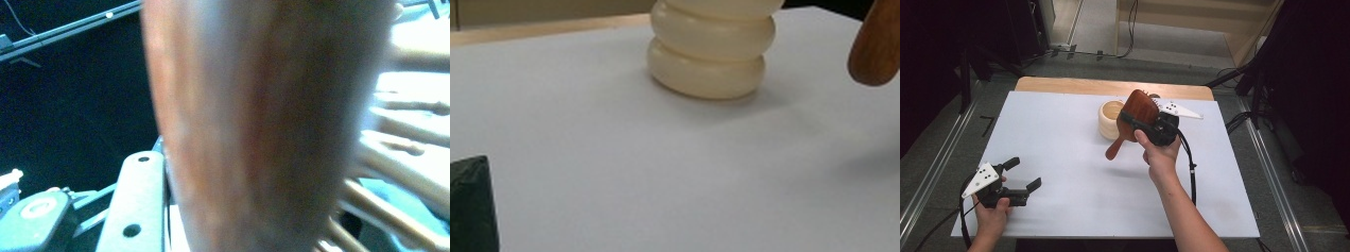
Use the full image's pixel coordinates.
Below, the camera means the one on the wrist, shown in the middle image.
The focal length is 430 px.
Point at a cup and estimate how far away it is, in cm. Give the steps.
Location: (717, 22)
Opposite edges: (649, 17), (774, 35)
Size in pixels = √((774 - 649)² + (35 - 17)²) = 126 px
Real size ≈ 10.0 cm
Distance = focal length × real size / size in pixels = 430 × 10.0 / 126 = 34.1 cm
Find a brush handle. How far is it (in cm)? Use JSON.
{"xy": [894, 10], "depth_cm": 24.3}
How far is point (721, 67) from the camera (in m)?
0.336
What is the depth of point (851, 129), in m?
0.345
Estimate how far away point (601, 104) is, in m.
0.328
